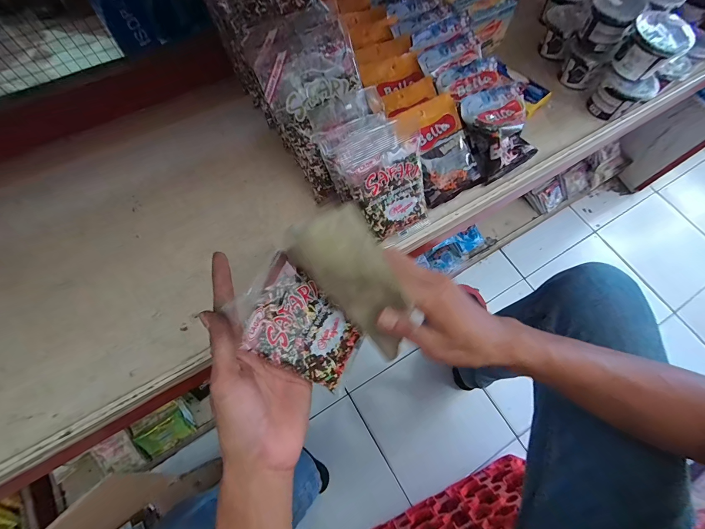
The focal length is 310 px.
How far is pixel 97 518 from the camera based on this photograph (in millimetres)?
589

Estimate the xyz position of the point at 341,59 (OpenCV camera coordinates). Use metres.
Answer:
(-0.012, -0.240, 0.366)

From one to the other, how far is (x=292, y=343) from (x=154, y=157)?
1.159 feet

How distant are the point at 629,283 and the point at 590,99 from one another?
11.44 inches

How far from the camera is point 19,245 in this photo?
0.371 meters

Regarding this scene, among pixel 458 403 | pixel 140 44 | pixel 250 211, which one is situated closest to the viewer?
pixel 250 211

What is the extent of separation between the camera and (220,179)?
16.38 inches

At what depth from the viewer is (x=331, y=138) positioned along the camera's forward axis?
13.94 inches

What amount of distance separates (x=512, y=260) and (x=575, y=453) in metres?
0.651

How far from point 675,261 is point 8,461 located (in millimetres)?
1668

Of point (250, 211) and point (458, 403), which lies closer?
point (250, 211)

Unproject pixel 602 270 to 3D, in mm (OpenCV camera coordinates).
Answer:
(303, 7, 378)

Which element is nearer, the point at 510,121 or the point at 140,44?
the point at 510,121

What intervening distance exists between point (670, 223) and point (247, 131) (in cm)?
133.9

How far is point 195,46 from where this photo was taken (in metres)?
0.489

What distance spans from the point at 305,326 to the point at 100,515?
0.688 meters

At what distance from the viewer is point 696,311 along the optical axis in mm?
1062

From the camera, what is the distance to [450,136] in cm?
39.4

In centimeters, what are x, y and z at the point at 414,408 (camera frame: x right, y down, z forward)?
(17.3, 40.3, 87.6)

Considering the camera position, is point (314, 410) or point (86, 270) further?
point (314, 410)

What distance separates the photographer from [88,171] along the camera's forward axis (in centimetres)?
42.7

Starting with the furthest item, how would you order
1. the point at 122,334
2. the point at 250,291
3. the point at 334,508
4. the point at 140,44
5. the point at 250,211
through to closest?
the point at 334,508 > the point at 140,44 > the point at 250,211 > the point at 122,334 > the point at 250,291

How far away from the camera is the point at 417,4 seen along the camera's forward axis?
44.5 centimetres
